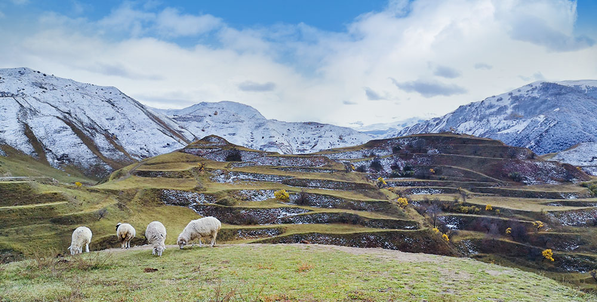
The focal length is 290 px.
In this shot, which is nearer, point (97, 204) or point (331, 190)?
point (97, 204)

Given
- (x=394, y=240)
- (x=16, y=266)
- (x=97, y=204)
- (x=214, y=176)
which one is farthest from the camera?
(x=214, y=176)

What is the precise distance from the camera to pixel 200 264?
1688cm

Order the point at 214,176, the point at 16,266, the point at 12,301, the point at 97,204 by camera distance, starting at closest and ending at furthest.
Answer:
the point at 12,301
the point at 16,266
the point at 97,204
the point at 214,176

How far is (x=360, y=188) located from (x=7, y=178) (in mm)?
60124

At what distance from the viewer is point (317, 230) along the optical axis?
1698 inches

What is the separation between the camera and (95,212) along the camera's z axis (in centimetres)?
3409

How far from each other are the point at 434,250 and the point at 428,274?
32.8m

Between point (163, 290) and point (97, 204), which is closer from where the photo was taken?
point (163, 290)

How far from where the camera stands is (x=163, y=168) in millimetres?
64188

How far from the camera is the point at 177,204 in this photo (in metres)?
47.0

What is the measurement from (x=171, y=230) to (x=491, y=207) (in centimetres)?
6439

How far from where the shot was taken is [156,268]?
15.7 metres

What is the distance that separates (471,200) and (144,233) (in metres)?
69.7

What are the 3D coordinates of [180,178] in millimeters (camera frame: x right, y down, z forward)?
(-24227, 5581, 58969)

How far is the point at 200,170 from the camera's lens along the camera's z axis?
6531 cm

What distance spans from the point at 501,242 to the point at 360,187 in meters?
27.9

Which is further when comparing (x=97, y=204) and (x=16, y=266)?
(x=97, y=204)

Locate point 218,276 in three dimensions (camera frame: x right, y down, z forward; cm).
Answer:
(-394, 617, 1409)

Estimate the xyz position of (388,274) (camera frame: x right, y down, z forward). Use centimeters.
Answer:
(492, 675, 1571)

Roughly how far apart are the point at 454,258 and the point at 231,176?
166 ft

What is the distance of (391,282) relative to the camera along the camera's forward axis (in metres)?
14.1

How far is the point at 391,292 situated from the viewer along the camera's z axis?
41.1 feet
